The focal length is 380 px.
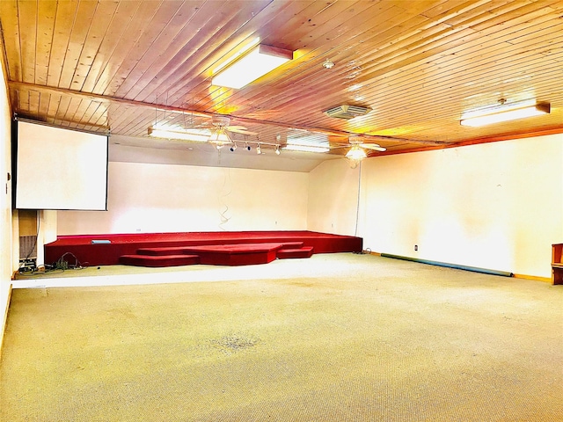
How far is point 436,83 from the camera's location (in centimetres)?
419

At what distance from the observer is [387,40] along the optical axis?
10.2ft

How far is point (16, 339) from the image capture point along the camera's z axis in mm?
3451

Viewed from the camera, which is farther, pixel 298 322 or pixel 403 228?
pixel 403 228

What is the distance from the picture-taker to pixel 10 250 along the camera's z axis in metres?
5.24

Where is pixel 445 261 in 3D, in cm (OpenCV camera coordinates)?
(361, 111, 828)

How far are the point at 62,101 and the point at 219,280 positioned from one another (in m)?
3.54

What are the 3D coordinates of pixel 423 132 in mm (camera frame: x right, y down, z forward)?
(2656, -1472, 7031)

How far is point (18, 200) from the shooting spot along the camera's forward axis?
5684mm

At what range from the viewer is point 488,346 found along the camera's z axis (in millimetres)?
3512

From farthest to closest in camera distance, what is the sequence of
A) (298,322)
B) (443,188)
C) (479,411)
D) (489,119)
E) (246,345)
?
(443,188) > (489,119) > (298,322) > (246,345) > (479,411)

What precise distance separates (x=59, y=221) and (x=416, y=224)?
832cm

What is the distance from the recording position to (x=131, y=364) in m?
2.99

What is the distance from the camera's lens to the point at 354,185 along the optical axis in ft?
34.7

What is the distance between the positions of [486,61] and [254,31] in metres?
2.21

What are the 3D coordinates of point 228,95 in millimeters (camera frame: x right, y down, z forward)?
(-663, -1442, 4688)

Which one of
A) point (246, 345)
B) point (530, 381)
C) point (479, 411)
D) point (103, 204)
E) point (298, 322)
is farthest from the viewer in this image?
point (103, 204)

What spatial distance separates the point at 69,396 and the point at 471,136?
7641 mm

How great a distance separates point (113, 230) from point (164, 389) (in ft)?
25.0

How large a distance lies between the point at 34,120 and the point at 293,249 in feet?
19.7

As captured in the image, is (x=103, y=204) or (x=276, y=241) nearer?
(x=103, y=204)

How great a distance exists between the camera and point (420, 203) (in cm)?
882

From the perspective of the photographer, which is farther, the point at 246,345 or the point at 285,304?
the point at 285,304
